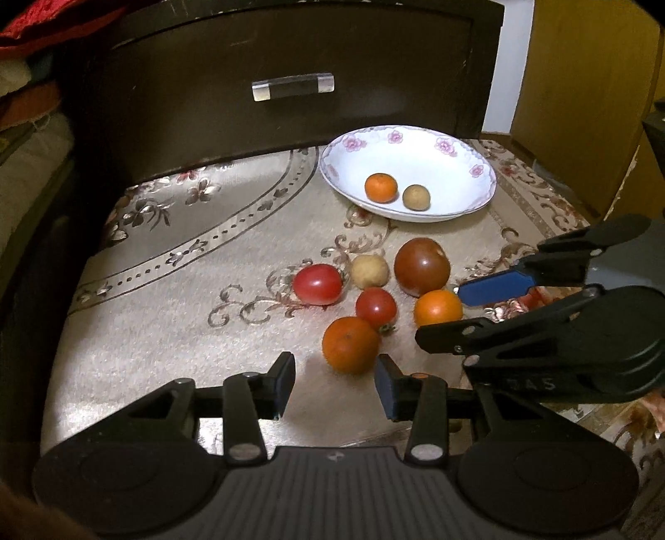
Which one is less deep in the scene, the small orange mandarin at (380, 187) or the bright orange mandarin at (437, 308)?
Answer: The bright orange mandarin
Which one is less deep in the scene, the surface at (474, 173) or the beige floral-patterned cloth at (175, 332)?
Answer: The beige floral-patterned cloth at (175, 332)
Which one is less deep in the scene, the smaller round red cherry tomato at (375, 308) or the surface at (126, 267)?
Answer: The smaller round red cherry tomato at (375, 308)
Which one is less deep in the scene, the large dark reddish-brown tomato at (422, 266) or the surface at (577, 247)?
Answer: The surface at (577, 247)
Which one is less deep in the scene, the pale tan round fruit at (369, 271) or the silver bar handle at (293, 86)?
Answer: The pale tan round fruit
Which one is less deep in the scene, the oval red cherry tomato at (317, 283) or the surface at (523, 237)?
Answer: The oval red cherry tomato at (317, 283)
